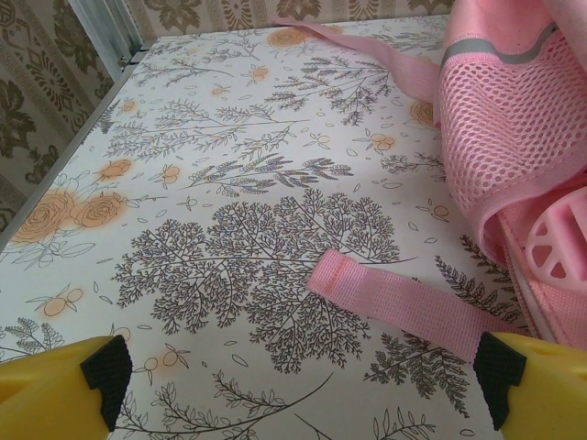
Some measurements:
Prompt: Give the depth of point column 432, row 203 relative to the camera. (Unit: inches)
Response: The camera is 8.0 in from point column 432, row 203.

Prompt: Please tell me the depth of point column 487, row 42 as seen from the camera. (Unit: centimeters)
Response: Roughly 16.6 cm.

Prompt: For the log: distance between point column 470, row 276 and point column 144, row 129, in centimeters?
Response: Best guess: 25.5 cm.

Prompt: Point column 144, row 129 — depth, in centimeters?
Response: 28.4 cm.

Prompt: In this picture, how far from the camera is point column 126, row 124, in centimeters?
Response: Its depth is about 29.2 cm.

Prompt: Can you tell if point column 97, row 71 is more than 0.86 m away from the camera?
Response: No

